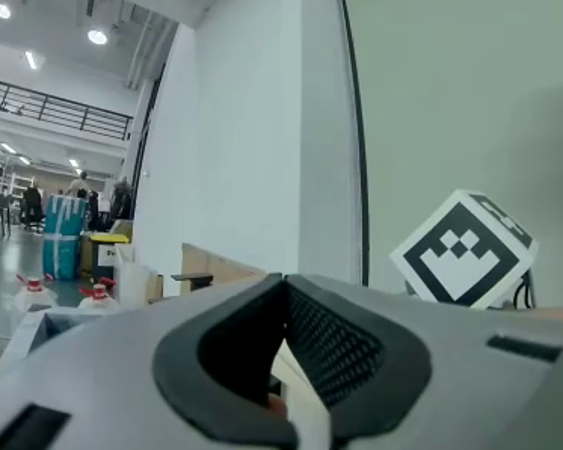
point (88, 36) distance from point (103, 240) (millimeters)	5446
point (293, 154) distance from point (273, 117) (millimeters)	191
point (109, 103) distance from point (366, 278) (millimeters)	7254
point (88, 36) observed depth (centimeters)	323.1
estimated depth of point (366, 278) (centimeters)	59.9
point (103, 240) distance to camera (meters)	2.047
